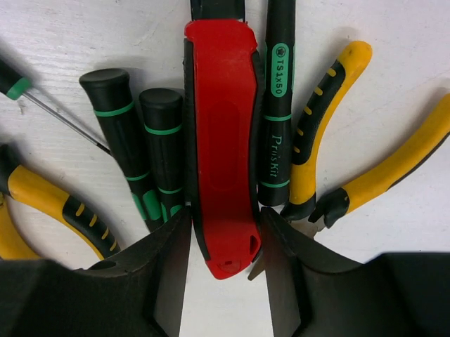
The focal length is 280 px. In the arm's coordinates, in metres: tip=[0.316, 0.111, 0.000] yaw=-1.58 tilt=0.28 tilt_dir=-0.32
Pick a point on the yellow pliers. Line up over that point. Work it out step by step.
Yellow pliers: at (27, 187)
Going straight down, the gripper lands at: (224, 213)
Gap right in the picture ≈ -0.093 m
Gap up in the picture ≈ 0.024 m
Picture right, in the arm's axes = (cos(yaw), sin(yaw)) = (cos(-1.58), sin(-1.58)) = (-0.009, -1.000)
Picture up, in the arm's axes = (-sin(yaw), cos(yaw)) = (1.000, -0.009)
Move = gap right × picture right + gap up × picture up = -0.093 × (-0.009, -1.000) + 0.024 × (1.000, -0.009) = (0.025, 0.093) m
Target = tip + move = (0.316, 0.111) + (0.025, 0.093) = (0.341, 0.204) m
Distance to move = √(0.025² + 0.093²) = 0.096 m
Lined up before moving (within 0.02 m)? 0.096 ≥ 0.02, so no
